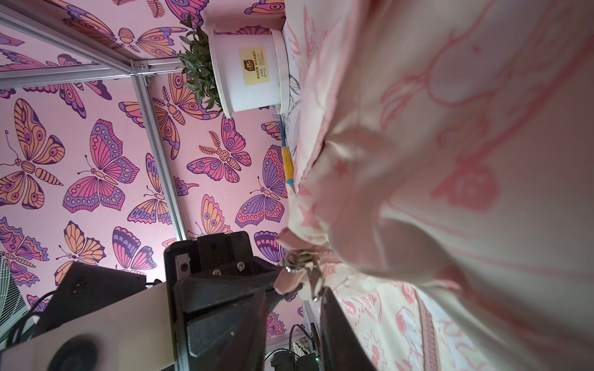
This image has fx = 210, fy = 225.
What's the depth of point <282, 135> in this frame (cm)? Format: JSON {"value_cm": 60}
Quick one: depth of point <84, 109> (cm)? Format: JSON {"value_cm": 60}
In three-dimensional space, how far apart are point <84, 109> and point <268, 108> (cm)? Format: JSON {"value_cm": 53}
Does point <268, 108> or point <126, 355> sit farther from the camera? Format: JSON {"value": "point <268, 108>"}
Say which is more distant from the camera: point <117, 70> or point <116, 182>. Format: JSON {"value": "point <116, 182>"}
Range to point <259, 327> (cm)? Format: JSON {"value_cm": 7}
